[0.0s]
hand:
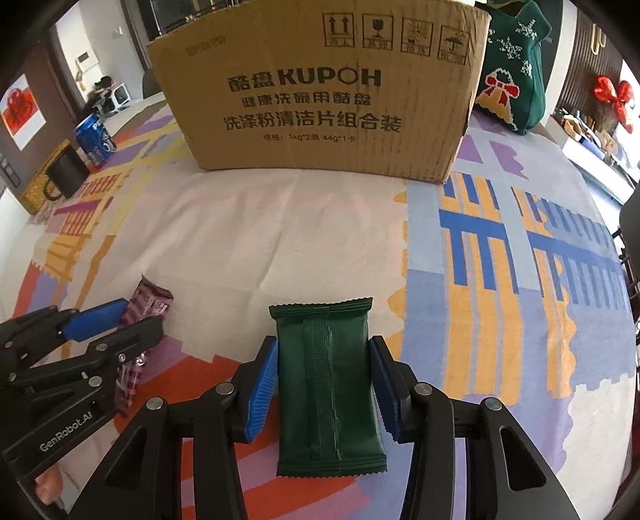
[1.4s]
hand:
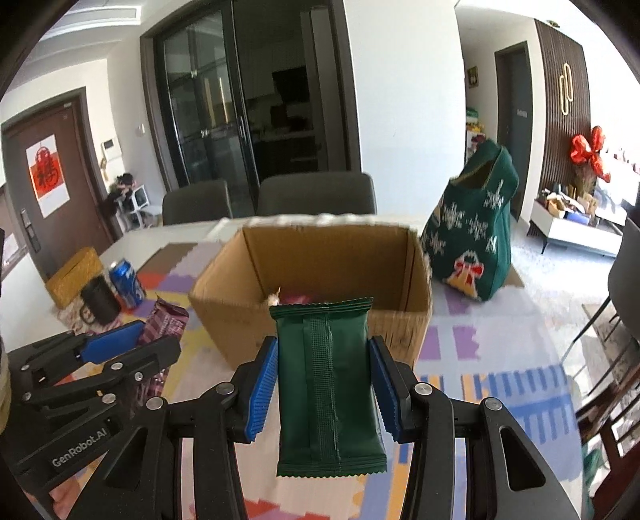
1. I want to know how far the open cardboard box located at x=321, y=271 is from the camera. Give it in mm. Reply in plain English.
It's 347 millimeters away.
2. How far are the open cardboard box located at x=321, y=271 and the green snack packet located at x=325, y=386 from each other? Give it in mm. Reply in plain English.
Somewhere around 252 millimeters.
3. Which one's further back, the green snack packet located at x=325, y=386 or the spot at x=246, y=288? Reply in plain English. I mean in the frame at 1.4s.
The spot at x=246, y=288, I'd say.
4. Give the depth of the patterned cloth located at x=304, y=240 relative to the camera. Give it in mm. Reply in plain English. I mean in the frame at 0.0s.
Approximately 162 millimeters.
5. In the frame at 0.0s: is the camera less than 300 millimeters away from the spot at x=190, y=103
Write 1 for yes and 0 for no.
1
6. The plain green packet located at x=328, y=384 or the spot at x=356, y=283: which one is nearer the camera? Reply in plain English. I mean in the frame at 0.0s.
The plain green packet located at x=328, y=384, I think.
